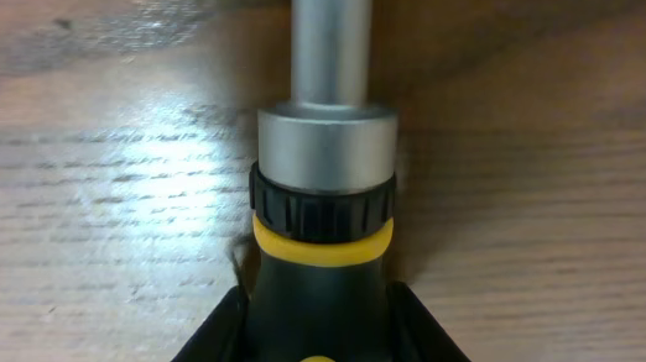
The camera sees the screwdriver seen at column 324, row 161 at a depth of 6.4 cm.
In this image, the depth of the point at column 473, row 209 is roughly 8.7 cm.
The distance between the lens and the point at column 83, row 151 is 7.9 cm.
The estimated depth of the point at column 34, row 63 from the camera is 7.0 cm.
